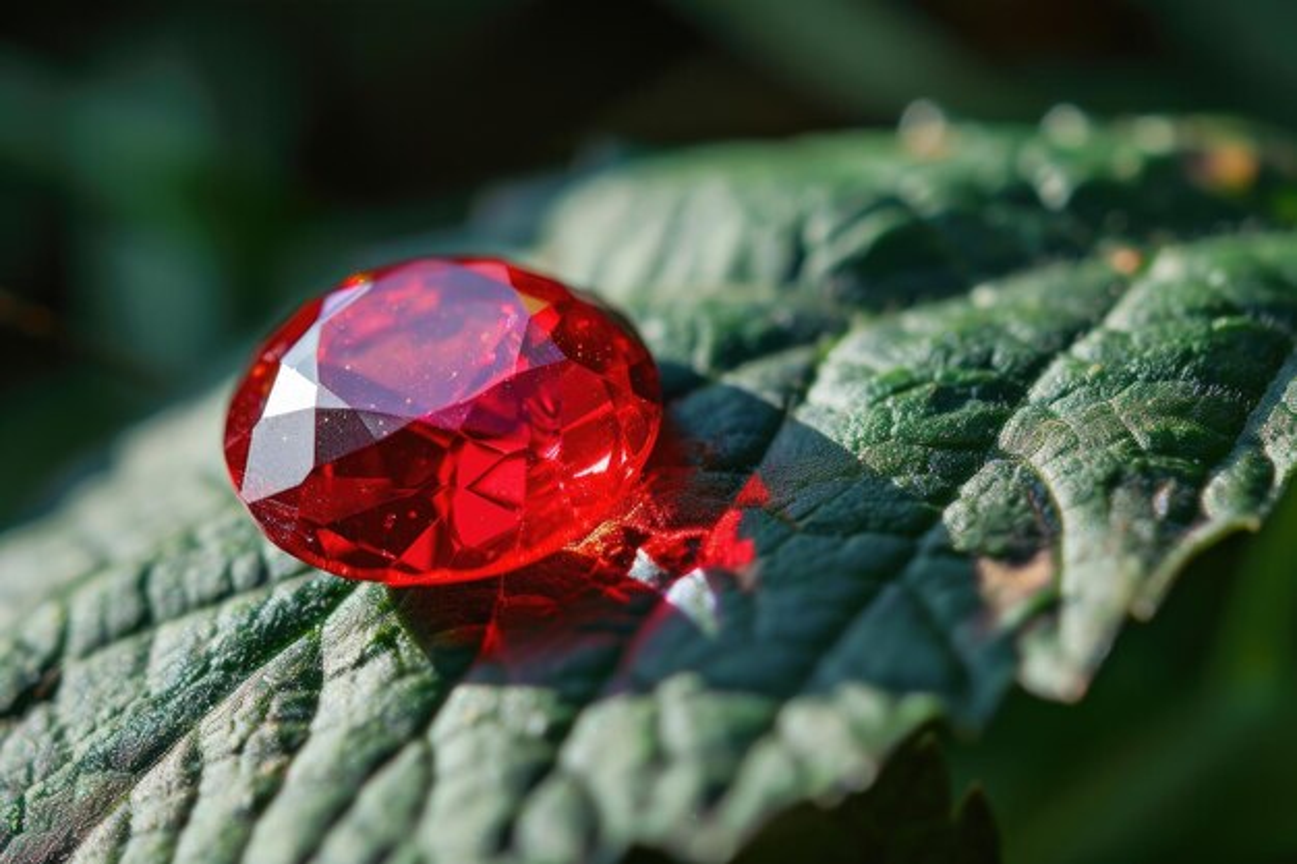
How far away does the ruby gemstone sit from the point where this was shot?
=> roughly 5.9 cm
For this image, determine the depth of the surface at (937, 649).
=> roughly 5.4 cm
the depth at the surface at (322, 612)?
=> roughly 6.3 cm
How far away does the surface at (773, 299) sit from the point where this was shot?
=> roughly 7.4 cm
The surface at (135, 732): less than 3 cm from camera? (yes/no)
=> no
